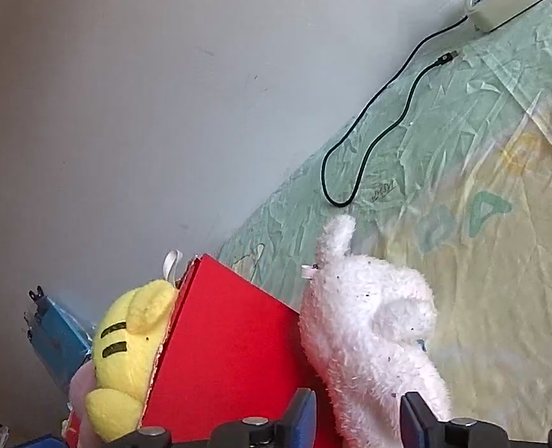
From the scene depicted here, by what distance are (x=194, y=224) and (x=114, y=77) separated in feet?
0.964

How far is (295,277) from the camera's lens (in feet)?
1.601

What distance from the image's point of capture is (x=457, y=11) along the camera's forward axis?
539 millimetres

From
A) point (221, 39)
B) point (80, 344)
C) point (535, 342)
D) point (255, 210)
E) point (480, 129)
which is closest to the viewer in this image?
point (535, 342)

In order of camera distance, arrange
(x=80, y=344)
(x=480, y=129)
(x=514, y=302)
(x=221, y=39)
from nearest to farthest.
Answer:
(x=514, y=302) → (x=480, y=129) → (x=221, y=39) → (x=80, y=344)

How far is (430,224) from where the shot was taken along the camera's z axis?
1.092 ft

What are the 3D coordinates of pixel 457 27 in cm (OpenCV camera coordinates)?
(21.5, -25.4, 52.8)

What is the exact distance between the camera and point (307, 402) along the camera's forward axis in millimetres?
118

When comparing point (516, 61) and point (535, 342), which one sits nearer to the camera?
point (535, 342)

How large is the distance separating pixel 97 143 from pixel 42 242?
12.07 inches

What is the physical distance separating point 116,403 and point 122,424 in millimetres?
12

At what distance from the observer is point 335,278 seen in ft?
0.834

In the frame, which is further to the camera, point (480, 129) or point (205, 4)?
point (205, 4)

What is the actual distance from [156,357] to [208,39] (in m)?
0.508

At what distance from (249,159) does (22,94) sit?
0.421m

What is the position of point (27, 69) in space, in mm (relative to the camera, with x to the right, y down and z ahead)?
(-420, -264, 682)

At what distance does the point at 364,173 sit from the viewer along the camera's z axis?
1.634ft

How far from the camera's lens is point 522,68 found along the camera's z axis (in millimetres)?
350

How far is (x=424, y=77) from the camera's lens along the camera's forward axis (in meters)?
0.520

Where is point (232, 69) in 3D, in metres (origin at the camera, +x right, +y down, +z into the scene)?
(-0.066, -0.219, 0.649)

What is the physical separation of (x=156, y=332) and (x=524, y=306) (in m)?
0.195

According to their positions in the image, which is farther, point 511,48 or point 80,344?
point 80,344

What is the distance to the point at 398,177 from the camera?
1.396 ft
